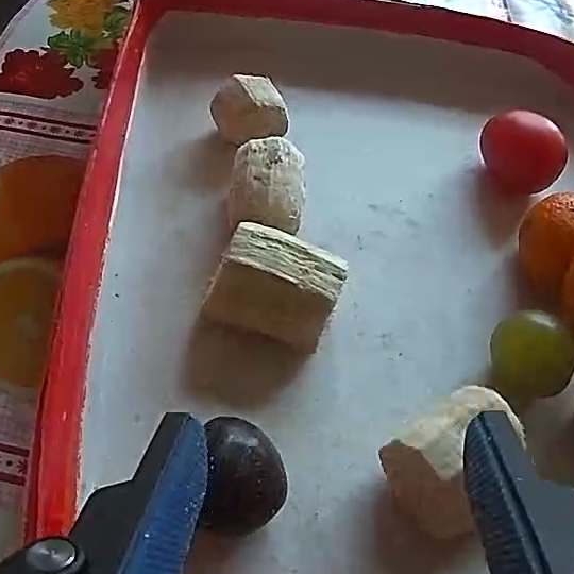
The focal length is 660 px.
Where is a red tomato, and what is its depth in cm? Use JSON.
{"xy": [522, 145], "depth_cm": 23.1}
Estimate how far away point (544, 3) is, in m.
0.364
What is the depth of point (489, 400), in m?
0.157
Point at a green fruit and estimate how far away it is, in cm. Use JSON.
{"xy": [534, 347], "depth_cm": 18.2}
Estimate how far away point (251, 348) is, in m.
0.184
